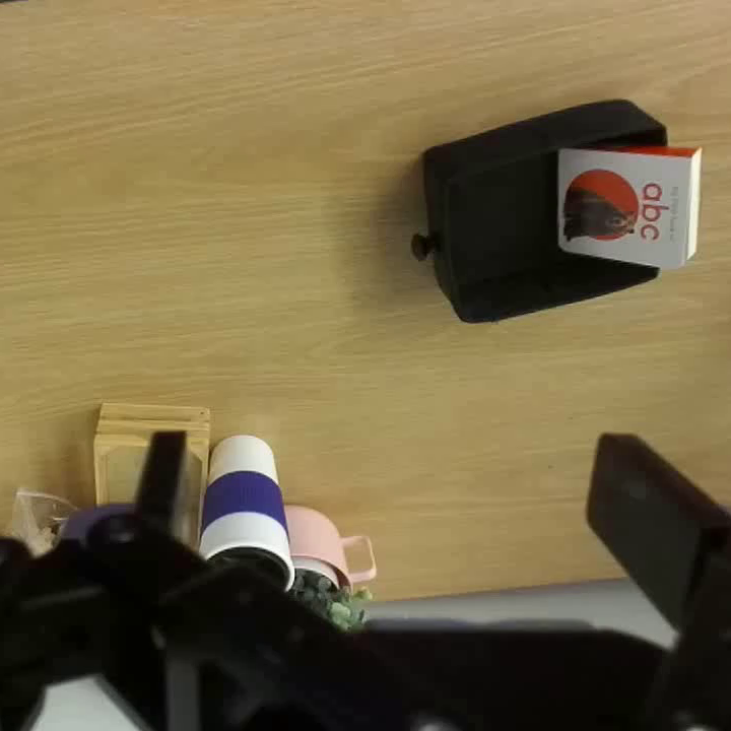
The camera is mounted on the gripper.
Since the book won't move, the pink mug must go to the right in the image to meet it.
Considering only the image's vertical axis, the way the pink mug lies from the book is down.
